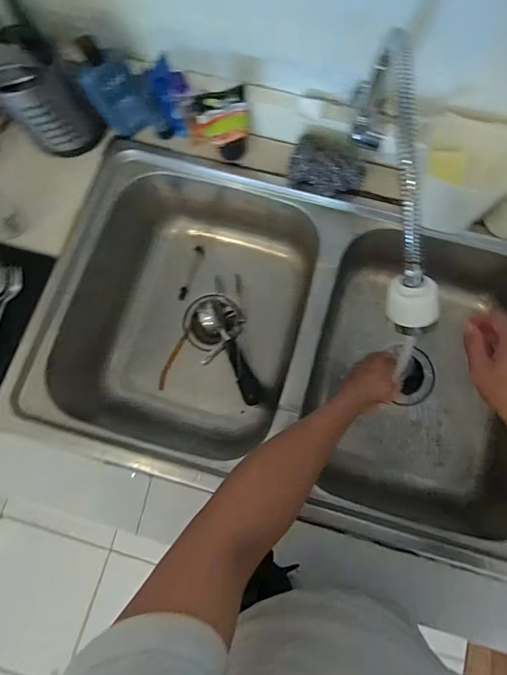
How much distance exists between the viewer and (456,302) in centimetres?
68.8

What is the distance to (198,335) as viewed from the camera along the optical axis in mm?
775

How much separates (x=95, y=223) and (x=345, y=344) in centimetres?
47.6

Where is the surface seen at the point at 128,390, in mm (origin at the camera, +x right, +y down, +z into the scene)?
(-218, 86, 741)

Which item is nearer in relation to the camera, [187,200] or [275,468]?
[275,468]

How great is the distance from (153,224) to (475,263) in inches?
24.60

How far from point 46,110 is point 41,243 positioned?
19.4cm

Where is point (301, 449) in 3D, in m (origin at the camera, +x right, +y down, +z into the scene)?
(0.054, 0.114, 0.417)

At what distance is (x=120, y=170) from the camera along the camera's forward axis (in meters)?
0.620

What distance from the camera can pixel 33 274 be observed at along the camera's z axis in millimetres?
619

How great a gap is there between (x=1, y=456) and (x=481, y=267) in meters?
1.625

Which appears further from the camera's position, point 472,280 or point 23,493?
point 23,493

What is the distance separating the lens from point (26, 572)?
1.561 meters

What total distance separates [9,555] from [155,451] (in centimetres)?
129.1

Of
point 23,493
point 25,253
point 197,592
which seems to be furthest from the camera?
point 23,493

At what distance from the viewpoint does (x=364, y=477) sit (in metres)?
0.678

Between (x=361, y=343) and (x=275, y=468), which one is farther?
(x=361, y=343)

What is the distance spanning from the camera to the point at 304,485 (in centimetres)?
41.9

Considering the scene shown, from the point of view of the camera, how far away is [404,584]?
59.4 centimetres

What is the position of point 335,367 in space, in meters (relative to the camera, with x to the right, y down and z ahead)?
(0.157, 0.049, 0.709)

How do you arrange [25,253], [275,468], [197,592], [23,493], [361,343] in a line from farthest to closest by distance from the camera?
[23,493]
[361,343]
[25,253]
[275,468]
[197,592]

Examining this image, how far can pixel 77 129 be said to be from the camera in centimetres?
60.4

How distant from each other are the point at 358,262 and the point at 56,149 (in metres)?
0.531
